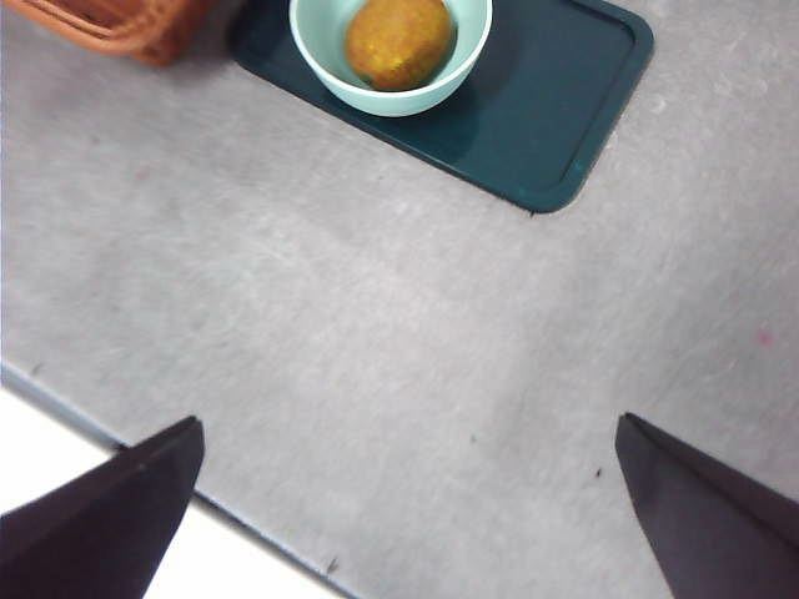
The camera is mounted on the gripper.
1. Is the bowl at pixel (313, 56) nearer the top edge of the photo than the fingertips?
yes
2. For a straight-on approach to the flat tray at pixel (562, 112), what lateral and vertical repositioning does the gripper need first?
right: 0.103 m and up: 0.051 m
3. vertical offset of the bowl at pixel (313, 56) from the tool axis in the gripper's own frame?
up: 0.085 m
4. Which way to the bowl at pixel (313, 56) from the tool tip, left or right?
left
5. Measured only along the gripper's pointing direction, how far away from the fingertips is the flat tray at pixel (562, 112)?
roughly 0.297 m
